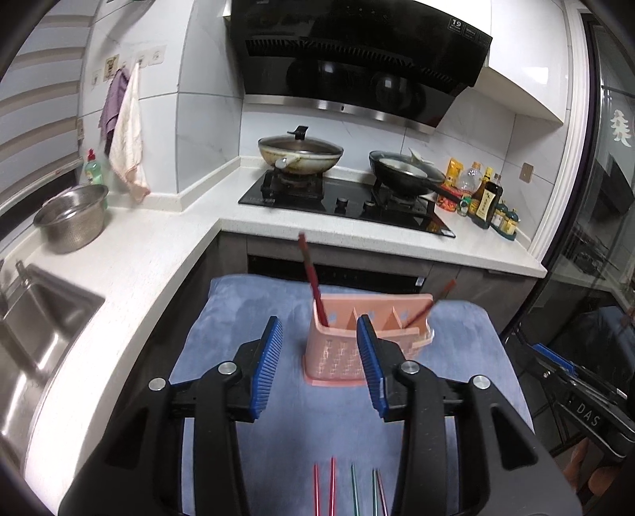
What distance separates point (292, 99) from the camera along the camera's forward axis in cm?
90.6

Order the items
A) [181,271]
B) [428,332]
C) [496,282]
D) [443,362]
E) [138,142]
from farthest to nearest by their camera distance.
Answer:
[496,282]
[138,142]
[181,271]
[443,362]
[428,332]

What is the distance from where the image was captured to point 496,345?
0.456m

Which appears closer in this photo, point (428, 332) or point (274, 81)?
point (428, 332)

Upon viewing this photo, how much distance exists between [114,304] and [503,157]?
1.745 m

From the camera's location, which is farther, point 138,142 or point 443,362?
point 138,142

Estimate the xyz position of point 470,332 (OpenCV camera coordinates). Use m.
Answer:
(0.367, 0.180, 0.484)

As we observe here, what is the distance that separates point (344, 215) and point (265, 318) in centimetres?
44.3

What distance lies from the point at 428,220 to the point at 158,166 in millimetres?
946

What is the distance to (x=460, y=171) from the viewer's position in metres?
1.075

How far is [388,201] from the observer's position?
90.9 centimetres

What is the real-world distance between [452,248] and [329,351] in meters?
0.616

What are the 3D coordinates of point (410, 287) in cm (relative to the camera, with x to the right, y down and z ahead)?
(32.3, 10.3, 80.4)

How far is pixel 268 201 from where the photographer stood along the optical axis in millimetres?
773

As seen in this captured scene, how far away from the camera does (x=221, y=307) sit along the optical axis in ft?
1.502

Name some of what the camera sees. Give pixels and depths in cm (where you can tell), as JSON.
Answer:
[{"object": "pink utensil holder", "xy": [337, 357], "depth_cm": 31.4}, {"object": "blue mat", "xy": [246, 310], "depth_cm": 46.6}, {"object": "white L-shaped counter", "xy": [159, 246], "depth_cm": 49.3}, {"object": "sink", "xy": [36, 318]}, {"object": "black hob", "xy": [345, 203], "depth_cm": 78.8}, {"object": "steel colander", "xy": [74, 218]}]

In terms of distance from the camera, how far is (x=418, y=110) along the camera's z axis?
867 mm

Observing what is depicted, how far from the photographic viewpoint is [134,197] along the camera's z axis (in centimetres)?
59.7
